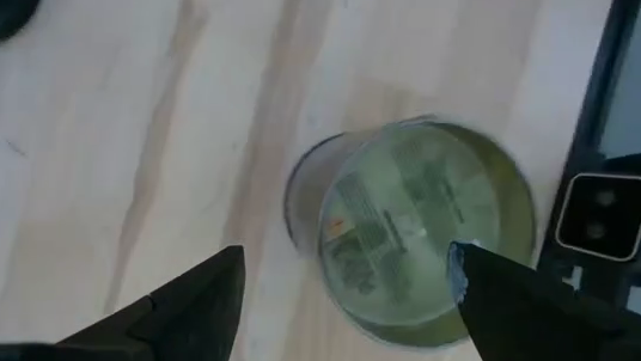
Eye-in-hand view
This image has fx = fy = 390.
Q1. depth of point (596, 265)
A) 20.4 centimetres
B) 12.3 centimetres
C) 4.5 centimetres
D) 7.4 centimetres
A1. A

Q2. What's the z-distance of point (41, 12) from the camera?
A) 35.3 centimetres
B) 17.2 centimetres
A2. B

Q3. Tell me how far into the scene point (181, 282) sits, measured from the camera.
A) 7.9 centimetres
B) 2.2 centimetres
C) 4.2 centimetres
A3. A

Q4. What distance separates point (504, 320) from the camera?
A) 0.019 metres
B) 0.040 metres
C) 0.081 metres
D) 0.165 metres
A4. C

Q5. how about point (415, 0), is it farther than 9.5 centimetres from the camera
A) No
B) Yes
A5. B

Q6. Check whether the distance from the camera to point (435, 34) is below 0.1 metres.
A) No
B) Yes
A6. A

